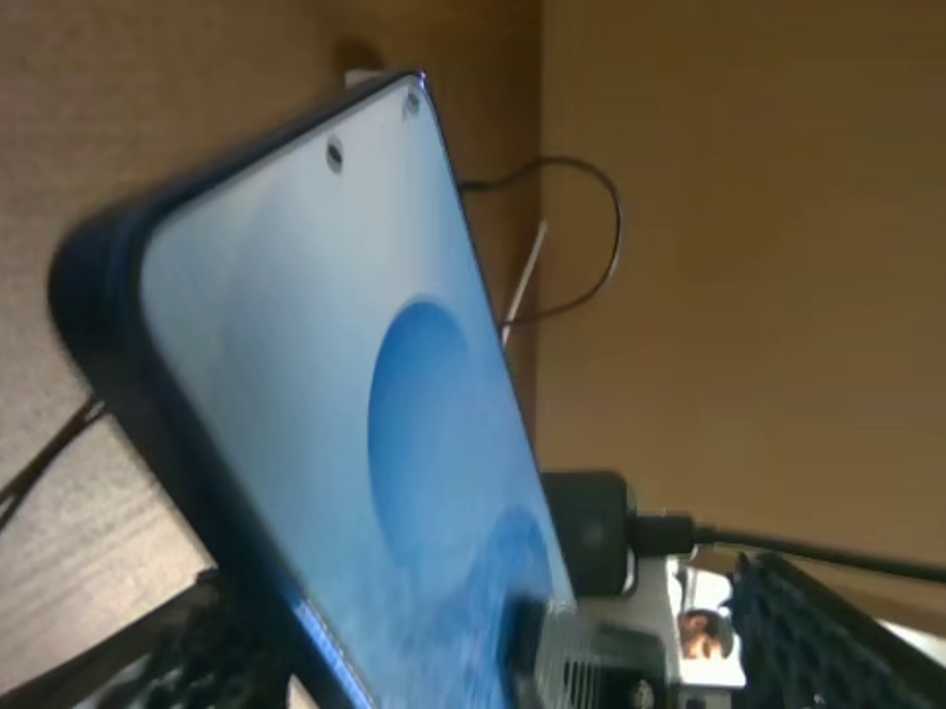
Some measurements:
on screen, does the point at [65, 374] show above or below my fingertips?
above
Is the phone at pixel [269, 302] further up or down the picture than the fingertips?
up
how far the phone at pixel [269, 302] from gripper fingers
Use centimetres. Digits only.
5.7
